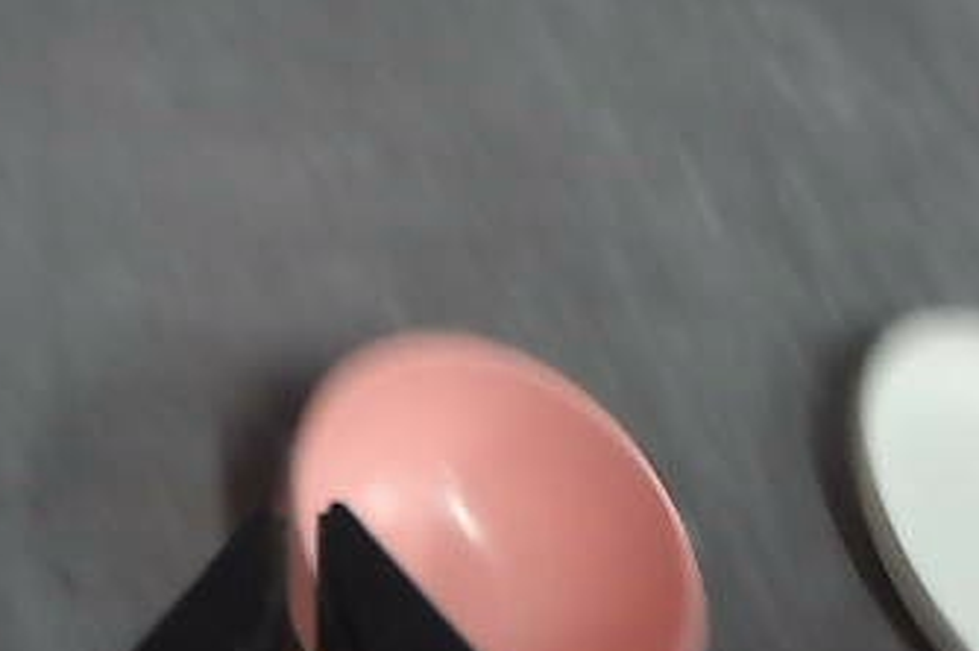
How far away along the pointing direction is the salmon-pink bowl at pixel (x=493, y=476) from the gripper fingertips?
The salmon-pink bowl is 24.7 cm ahead.
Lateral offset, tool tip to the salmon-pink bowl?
5.7 cm right, more or less.
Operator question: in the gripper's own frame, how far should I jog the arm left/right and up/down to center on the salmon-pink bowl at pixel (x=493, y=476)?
You'd move 5.7 cm right and 14.1 cm down.
